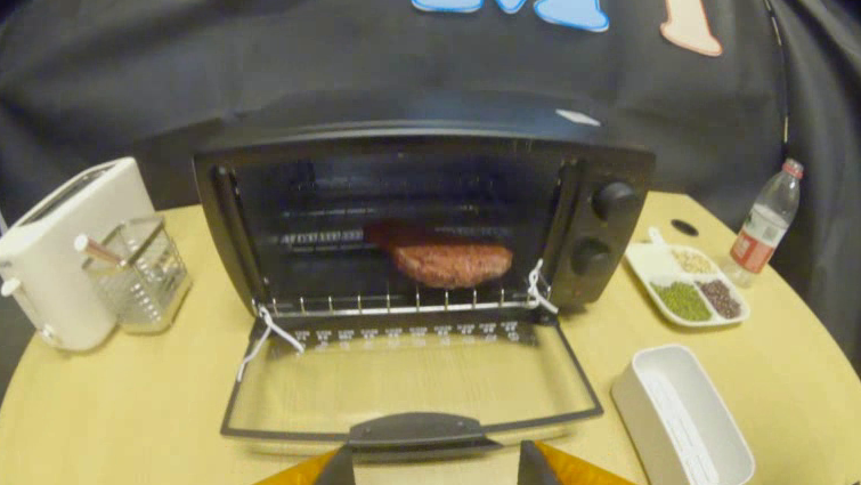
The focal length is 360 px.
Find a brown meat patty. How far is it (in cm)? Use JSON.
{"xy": [443, 260], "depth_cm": 30.6}
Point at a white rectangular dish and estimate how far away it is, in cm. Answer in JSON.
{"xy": [696, 457], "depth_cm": 21.9}
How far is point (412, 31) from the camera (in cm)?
43.3
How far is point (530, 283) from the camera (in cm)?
32.0
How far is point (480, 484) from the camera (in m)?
0.233
